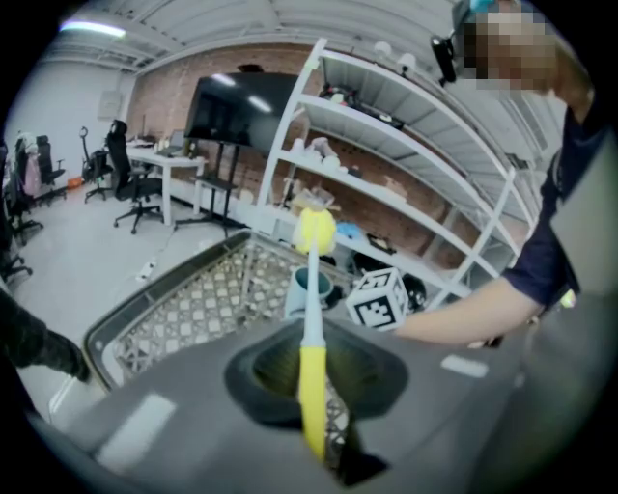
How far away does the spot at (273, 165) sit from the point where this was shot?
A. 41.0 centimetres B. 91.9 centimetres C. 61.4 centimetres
B. 91.9 centimetres
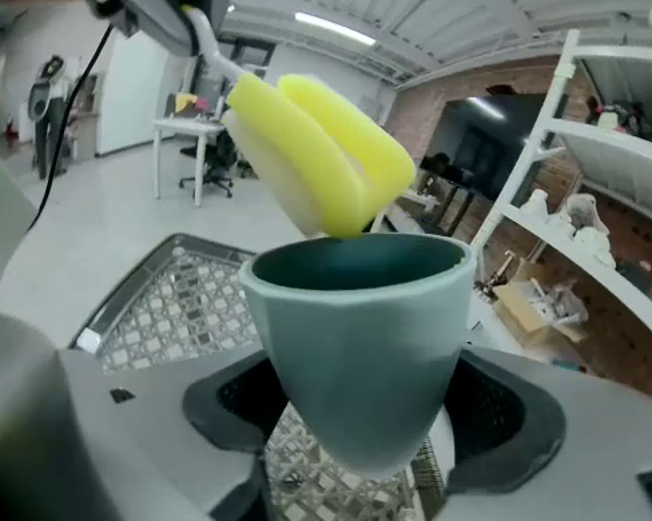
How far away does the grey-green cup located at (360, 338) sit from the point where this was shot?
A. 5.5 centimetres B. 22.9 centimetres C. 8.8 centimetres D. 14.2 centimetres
A. 5.5 centimetres
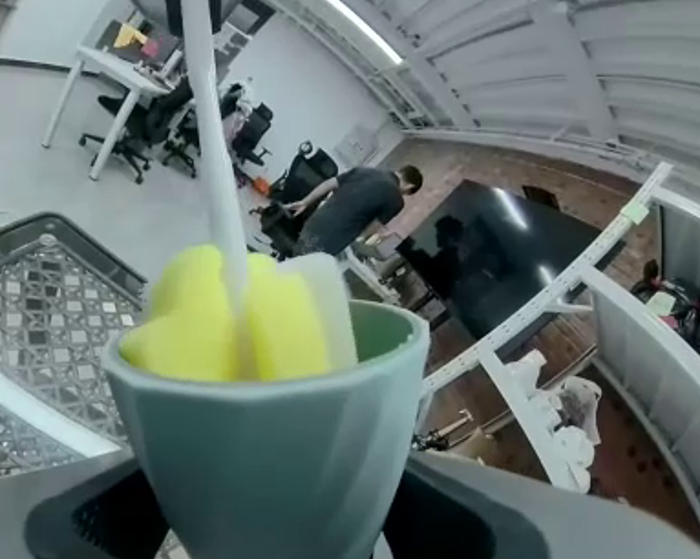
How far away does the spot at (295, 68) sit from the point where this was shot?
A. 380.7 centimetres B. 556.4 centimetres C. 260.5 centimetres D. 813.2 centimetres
A. 380.7 centimetres
